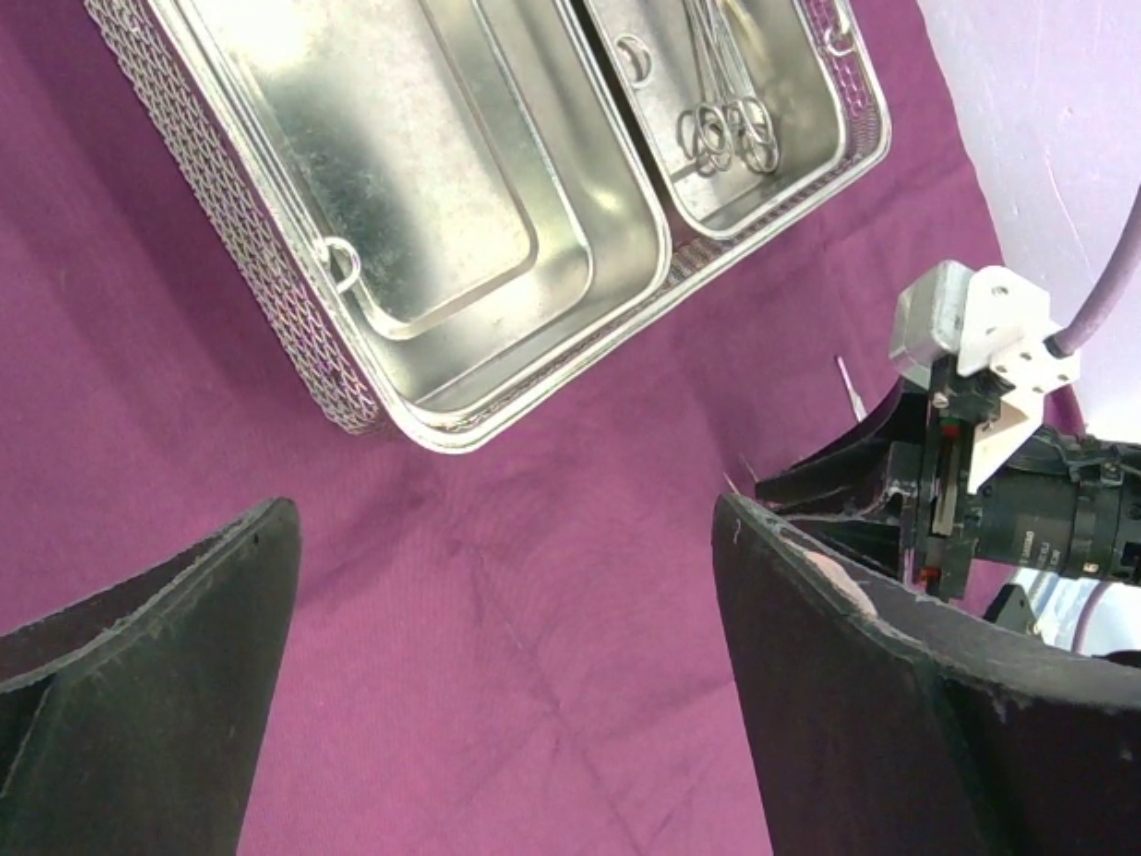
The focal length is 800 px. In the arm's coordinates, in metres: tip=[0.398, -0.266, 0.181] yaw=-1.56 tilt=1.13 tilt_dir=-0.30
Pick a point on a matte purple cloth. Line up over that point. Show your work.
Matte purple cloth: at (13, 403)
Spot straight below the gripper: (258, 529)
Error right in the image ≈ -0.079 m
Error up in the image ≈ 0.038 m
Image right, in the arm's axes = (cos(yaw), sin(yaw)) = (cos(-1.56), sin(-1.56)) = (0.011, -1.000)
Image up, in the arm's axes = (-sin(yaw), cos(yaw)) = (1.000, 0.011)
Move = error right × image right + error up × image up = -0.079 × (0.011, -1.000) + 0.038 × (1.000, 0.011) = (0.037, 0.079) m
Goal = tip + move = (0.398, -0.266) + (0.037, 0.079) = (0.435, -0.187) m
Distance to move = √(0.037² + 0.079²) = 0.087 m
Lined up to begin with (within 0.02 m)? 0.087 ≥ 0.02, so no
